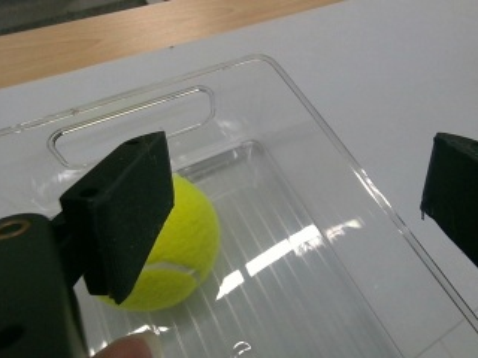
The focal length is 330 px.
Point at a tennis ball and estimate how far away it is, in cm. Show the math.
Pixel: (184, 252)
Edge pixels: (141, 308), (207, 196)
Size in the image = √((207 - 141)² + (308 - 196)²) = 130 px
Real size ≈ 6.4 cm
Distance = focal length · real size / size in the image = 330 · 6.4 / 130 = 16.2 cm
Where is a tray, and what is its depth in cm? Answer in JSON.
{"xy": [327, 287], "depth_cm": 18.9}
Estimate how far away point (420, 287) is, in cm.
19.6
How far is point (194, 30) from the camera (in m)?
0.34
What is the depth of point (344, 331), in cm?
17.7
